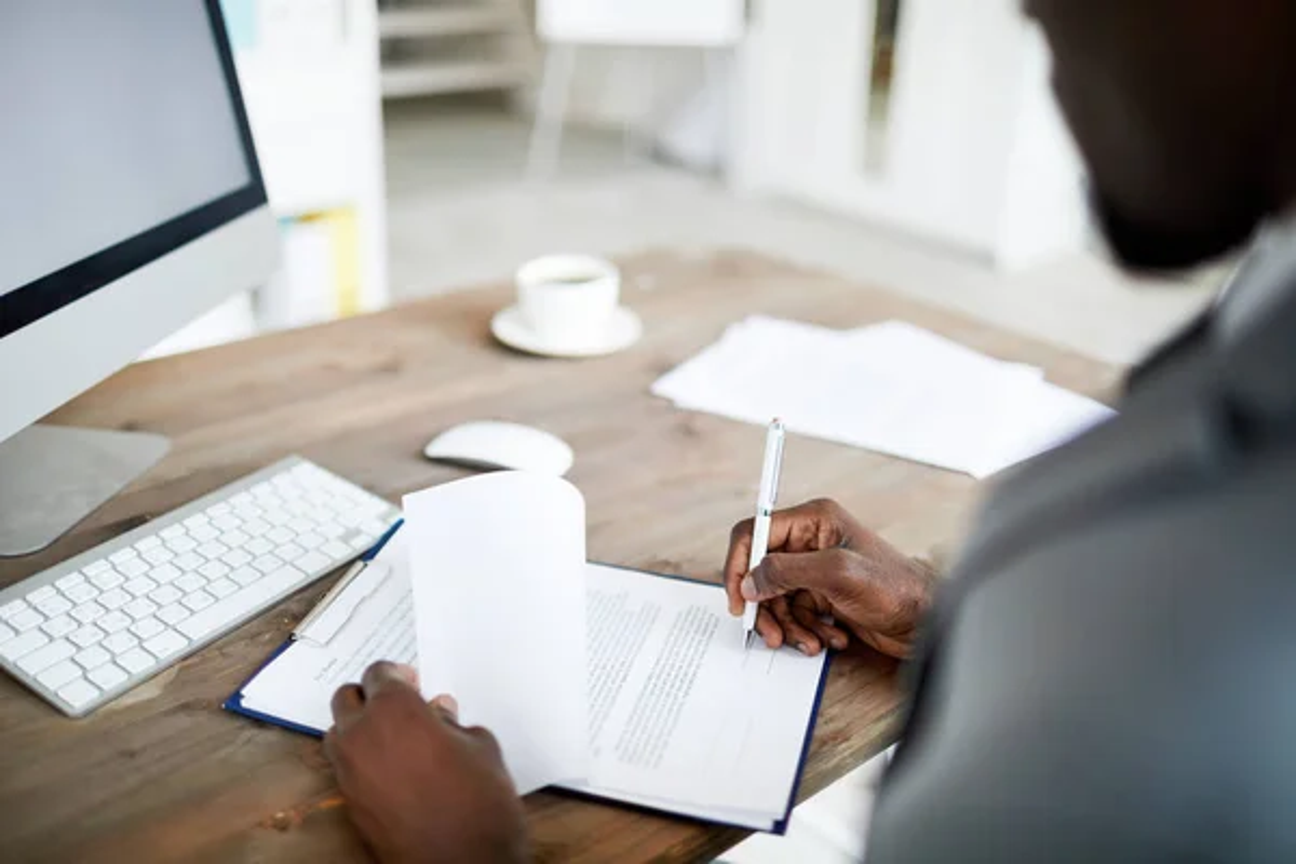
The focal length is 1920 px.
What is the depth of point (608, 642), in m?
1.193
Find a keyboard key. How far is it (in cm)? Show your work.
Position in the image: (243, 603)
Opposite edges: (180, 631), (303, 573)
Size in pixels = √((303 − 180)² + (631 − 573)²) = 136 px
True size ≈ 8.6 cm
Depth = focal length × true size ÷ size in pixels = 1920 × 8.6 ÷ 136 = 121.4 cm
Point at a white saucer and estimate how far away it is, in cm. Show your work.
Position in the image: (534, 344)
Opposite edges: (491, 331), (640, 335)
Size in pixels = √((640 − 491)² + (335 − 331)²) = 149 px
True size ≈ 12.7 cm
Depth = focal length × true size ÷ size in pixels = 1920 × 12.7 ÷ 149 = 163.7 cm
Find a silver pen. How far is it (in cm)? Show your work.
Position in the image: (763, 515)
Opposite edges: (744, 649), (776, 417)
Size in pixels = √((776 − 744)² + (649 − 417)²) = 234 px
True size ≈ 14.8 cm
Depth = focal length × true size ÷ size in pixels = 1920 × 14.8 ÷ 234 = 121.4 cm
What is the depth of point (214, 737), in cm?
111.1
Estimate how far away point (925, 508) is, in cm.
136.9
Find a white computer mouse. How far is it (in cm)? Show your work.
Position in the image: (502, 448)
Opposite edges: (430, 443), (573, 456)
Size in pixels = √((573 − 430)² + (456 − 443)²) = 144 px
True size ≈ 10.4 cm
Depth = focal length × true size ÷ size in pixels = 1920 × 10.4 ÷ 144 = 138.7 cm
